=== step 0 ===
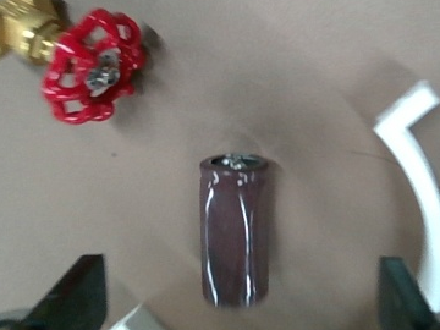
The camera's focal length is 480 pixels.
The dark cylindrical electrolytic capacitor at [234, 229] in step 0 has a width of 3.1 cm.
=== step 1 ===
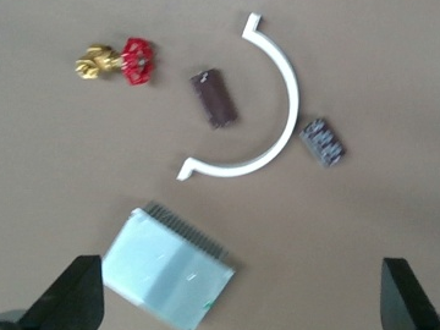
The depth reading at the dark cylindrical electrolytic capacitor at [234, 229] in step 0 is 20.0 cm.
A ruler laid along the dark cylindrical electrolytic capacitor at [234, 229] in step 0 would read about 6.5 cm.
